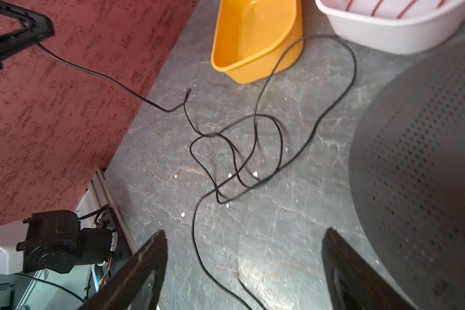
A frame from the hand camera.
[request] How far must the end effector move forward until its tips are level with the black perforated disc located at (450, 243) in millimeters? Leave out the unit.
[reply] 16
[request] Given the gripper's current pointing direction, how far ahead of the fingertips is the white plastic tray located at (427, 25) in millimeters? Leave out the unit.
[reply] 152
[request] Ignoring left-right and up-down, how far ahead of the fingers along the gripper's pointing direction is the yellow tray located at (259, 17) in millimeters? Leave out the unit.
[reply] 429
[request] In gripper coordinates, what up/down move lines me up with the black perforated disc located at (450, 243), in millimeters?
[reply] down 25
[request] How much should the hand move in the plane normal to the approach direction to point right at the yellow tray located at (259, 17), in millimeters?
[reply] right 45 and up 94
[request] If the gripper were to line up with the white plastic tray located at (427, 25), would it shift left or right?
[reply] right
